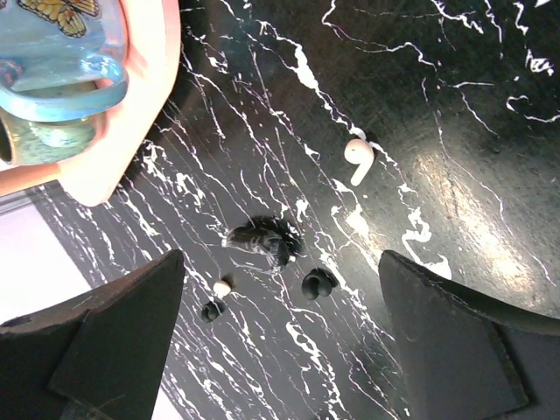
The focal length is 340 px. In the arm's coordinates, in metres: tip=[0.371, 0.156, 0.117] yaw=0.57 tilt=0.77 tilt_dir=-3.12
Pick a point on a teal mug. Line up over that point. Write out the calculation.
Teal mug: at (28, 142)
Going straight down, the gripper lands at: (383, 183)
Gap right in the image ≈ -0.266 m
Gap up in the image ≈ 0.006 m
Image right, in the arm's axes = (cos(yaw), sin(yaw)) = (cos(0.57), sin(0.57)) = (0.842, 0.540)
Image up, in the arm's axes = (-sin(yaw), cos(yaw)) = (-0.540, 0.842)
Move = gap right × image right + gap up × image up = -0.266 × (0.842, 0.540) + 0.006 × (-0.540, 0.842) = (-0.227, -0.139) m
New position = tip + move = (0.371, 0.156) + (-0.227, -0.139) = (0.144, 0.017) m
Distance to move = √((-0.227)² + (-0.139)²) = 0.266 m
Lined up to begin with (within 0.02 m)? 0.266 ≥ 0.02, so no
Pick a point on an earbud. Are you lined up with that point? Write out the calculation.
Earbud: at (359, 152)
Going straight down, the gripper lands at: (383, 183)
Gap right in the image ≈ -0.013 m
Gap up in the image ≈ 0.020 m
Image right, in the arm's axes = (cos(yaw), sin(yaw)) = (cos(0.57), sin(0.57)) = (0.842, 0.540)
Image up, in the arm's axes = (-sin(yaw), cos(yaw)) = (-0.540, 0.842)
Move = gap right × image right + gap up × image up = -0.013 × (0.842, 0.540) + 0.020 × (-0.540, 0.842) = (-0.022, 0.010) m
New position = tip + move = (0.371, 0.156) + (-0.022, 0.010) = (0.349, 0.166) m
Distance to move = √((-0.022)² + 0.010²) = 0.024 m
Lined up (within 0.02 m)? 0.024 ≥ 0.02, so no
